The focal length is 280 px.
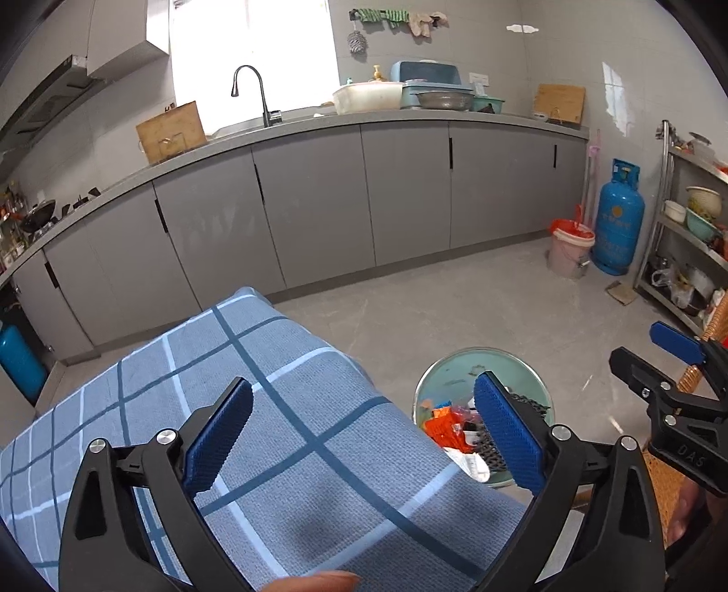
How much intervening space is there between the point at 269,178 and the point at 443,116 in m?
0.77

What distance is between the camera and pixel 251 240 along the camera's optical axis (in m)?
1.08

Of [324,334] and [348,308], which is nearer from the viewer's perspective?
[324,334]

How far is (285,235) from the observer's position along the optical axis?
43.80 inches

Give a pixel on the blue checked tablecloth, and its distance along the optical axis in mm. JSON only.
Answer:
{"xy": [283, 410], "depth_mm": 277}

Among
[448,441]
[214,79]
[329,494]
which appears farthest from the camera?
[214,79]

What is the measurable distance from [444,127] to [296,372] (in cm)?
117.9

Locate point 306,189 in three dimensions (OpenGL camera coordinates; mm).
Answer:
(-211, 431, -1035)

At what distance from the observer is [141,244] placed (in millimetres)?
910

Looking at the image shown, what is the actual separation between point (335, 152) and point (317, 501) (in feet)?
3.55

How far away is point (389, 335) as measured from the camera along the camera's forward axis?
106.7cm

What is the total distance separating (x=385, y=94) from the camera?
2.984ft

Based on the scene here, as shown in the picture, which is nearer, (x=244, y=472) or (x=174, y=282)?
(x=244, y=472)

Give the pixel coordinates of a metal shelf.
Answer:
(691,237)

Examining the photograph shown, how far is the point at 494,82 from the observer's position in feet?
4.60

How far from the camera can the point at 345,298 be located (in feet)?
4.19

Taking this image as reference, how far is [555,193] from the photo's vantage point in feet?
4.54

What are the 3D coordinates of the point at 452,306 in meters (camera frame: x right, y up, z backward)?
(0.391, -0.030, -1.155)

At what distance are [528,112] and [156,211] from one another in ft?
8.31
